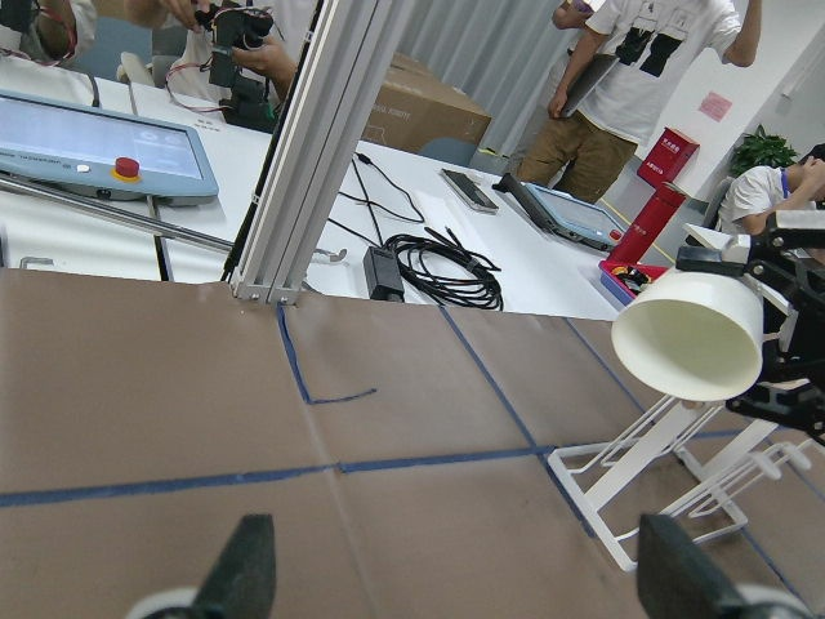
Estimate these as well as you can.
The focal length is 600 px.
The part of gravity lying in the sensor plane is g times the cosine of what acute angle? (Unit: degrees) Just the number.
31

